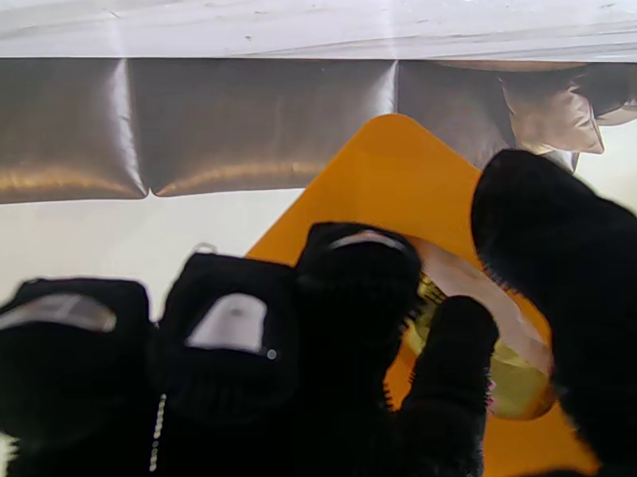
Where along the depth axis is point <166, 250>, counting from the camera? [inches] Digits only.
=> 23.6
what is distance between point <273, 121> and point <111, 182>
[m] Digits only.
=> 0.241
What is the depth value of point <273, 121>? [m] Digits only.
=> 0.631
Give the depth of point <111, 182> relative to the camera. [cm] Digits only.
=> 56.0
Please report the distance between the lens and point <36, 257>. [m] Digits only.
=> 0.537
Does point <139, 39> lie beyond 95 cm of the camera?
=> no
